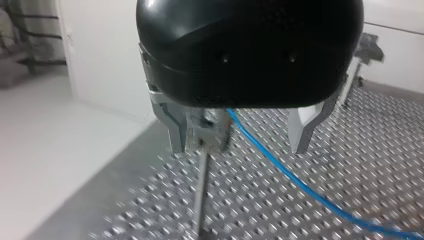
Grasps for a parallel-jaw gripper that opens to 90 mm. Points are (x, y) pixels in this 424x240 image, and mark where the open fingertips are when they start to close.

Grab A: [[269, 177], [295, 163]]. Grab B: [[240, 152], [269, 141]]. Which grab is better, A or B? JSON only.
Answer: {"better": "B", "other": "off_balance"}

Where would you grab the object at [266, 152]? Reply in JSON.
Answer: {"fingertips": [[247, 150], [265, 143]]}

